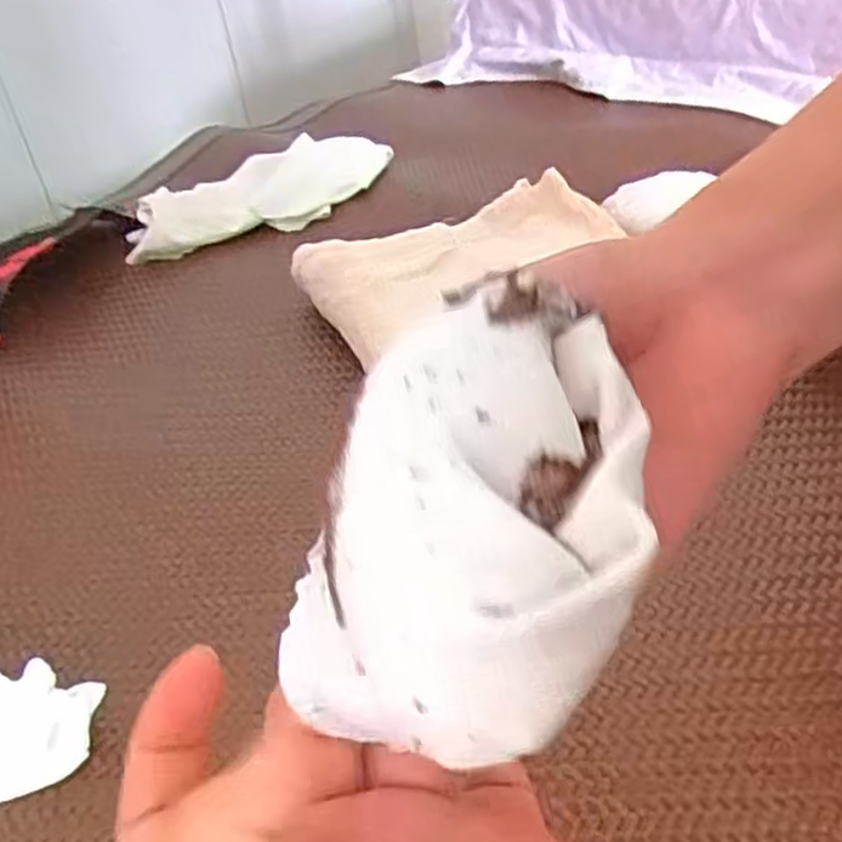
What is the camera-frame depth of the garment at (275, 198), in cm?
66.1
